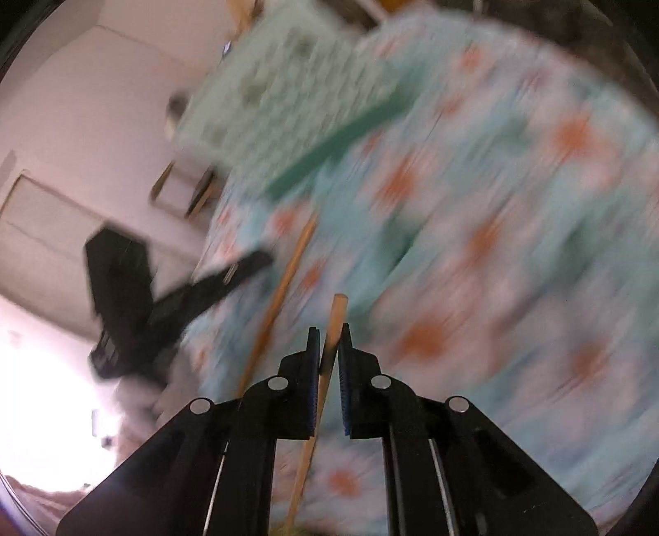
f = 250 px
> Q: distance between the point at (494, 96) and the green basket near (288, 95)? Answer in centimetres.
Approx. 16.0 cm.
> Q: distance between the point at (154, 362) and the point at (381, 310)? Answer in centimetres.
Approx. 17.6 cm.
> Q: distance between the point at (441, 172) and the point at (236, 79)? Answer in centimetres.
Approx. 17.2 cm.
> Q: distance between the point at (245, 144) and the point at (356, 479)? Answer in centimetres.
Approx. 27.1 cm.
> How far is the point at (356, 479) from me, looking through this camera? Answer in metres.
Approx. 0.098 m.
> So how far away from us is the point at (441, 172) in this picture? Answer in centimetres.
Approx. 13.5 cm.
